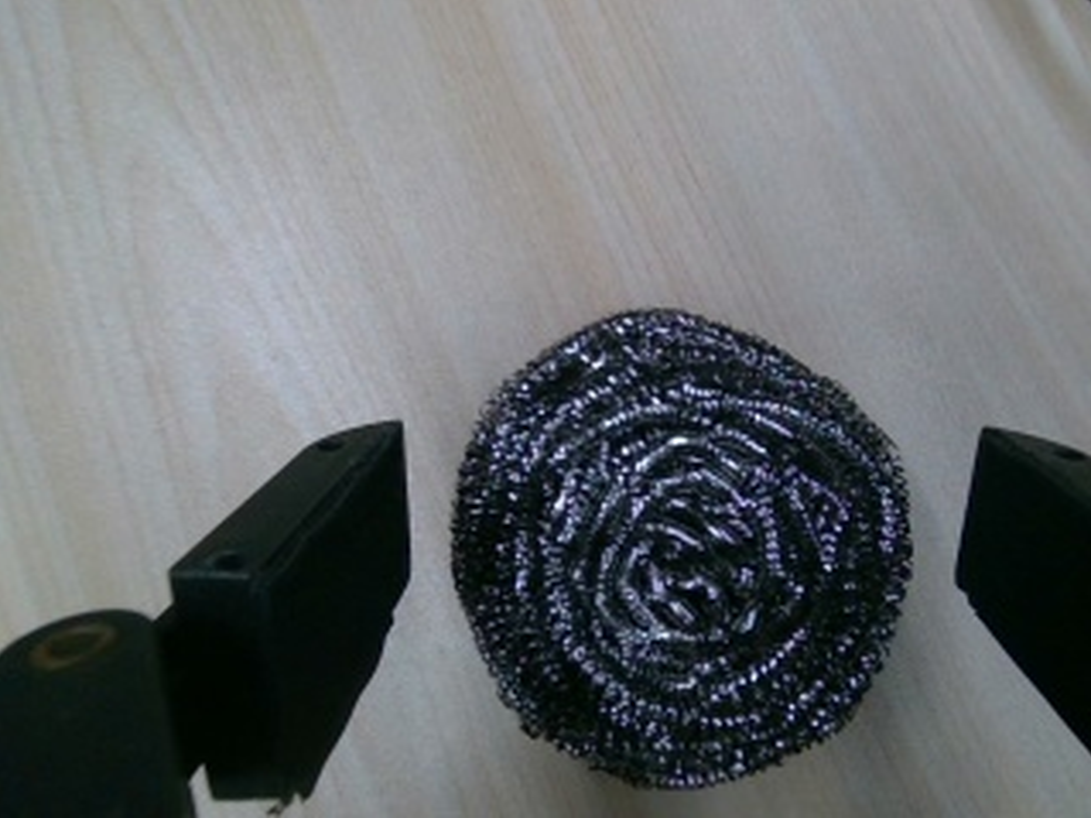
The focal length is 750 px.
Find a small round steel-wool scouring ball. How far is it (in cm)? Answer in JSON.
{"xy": [678, 528], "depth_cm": 8.7}
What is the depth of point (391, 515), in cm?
9.0
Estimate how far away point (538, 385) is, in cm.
9.3
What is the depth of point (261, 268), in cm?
13.1
